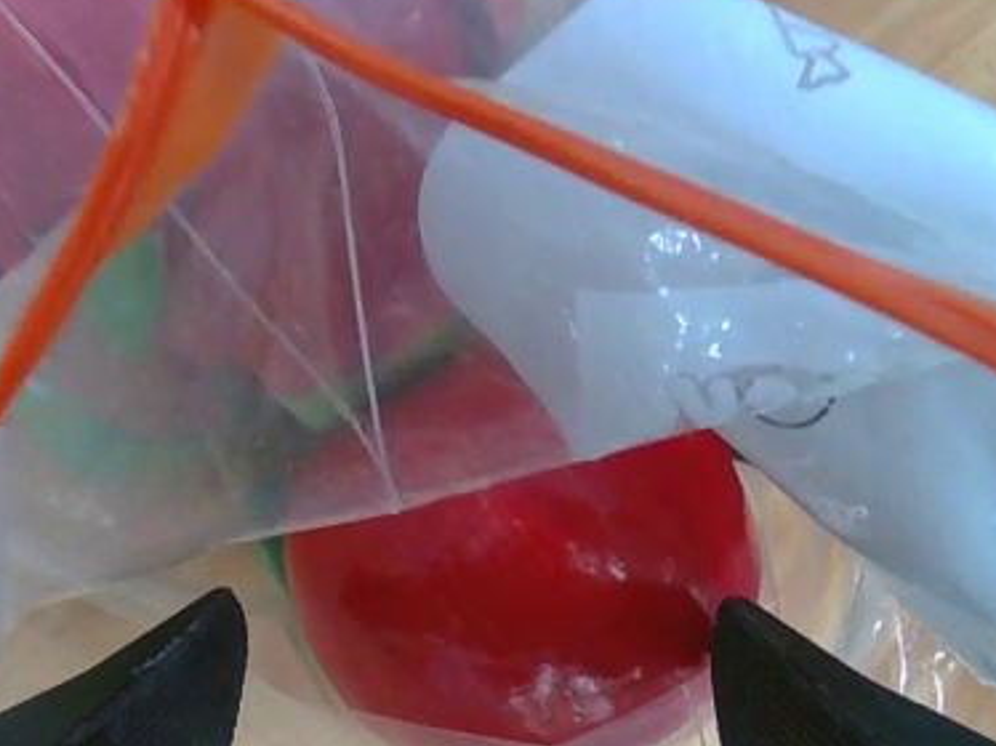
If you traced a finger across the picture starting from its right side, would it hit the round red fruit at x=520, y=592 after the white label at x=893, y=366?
yes
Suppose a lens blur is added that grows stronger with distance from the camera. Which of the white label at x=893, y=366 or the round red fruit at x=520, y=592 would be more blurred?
the round red fruit
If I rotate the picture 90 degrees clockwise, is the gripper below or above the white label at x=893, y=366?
above
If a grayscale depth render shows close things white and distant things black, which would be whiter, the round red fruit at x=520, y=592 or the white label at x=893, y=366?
the white label
